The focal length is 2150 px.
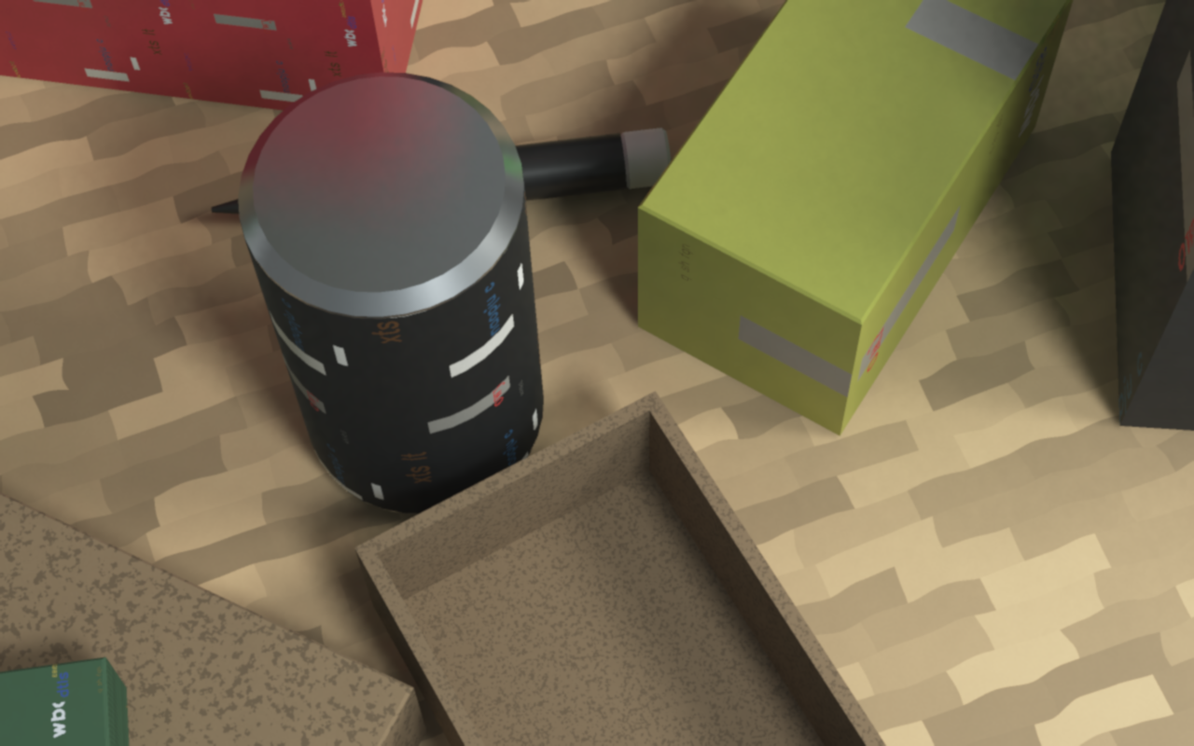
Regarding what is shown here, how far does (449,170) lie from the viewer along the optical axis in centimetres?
49.3

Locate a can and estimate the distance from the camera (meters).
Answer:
(398, 283), 0.479 meters

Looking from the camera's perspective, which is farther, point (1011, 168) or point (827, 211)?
point (1011, 168)

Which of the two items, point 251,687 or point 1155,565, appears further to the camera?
point 1155,565

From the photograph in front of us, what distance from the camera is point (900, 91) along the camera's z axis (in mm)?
565

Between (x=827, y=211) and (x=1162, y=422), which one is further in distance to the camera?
(x=1162, y=422)

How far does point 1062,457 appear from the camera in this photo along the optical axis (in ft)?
1.94

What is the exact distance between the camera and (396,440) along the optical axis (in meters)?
0.54

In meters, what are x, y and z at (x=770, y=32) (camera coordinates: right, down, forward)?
(0.047, -0.091, 0.575)

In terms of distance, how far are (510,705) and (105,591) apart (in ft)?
0.35

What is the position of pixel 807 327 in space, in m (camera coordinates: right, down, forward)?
(0.054, -0.012, 0.553)

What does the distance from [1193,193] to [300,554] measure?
0.824ft

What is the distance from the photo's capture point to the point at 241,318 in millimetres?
615

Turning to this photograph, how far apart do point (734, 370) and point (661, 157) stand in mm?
68

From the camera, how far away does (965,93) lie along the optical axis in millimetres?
565

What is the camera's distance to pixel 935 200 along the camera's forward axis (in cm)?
55.0

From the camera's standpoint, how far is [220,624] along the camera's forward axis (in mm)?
534

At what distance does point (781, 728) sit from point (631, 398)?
4.09 inches
